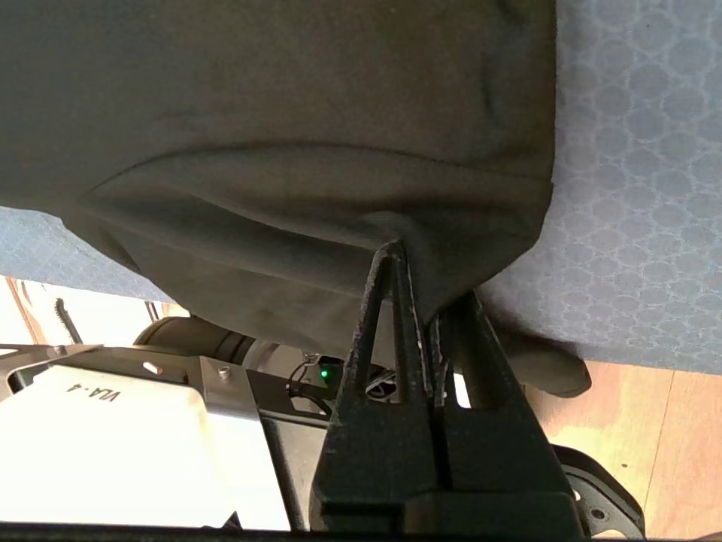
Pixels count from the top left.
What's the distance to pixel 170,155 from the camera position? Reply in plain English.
The distance from the camera to pixel 170,155 is 16.3 cm.
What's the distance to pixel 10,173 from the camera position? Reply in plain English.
The distance from the camera to pixel 10,173 is 20.0 cm.
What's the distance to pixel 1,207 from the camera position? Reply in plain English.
The distance from the camera to pixel 1,207 is 23.7 cm.
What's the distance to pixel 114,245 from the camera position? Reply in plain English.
The distance from the camera to pixel 114,245 is 21.1 cm.
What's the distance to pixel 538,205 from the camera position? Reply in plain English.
The distance from the camera to pixel 538,205 is 12.7 cm.
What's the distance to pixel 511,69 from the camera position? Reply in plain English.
The distance from the camera to pixel 511,69 is 11.0 cm.
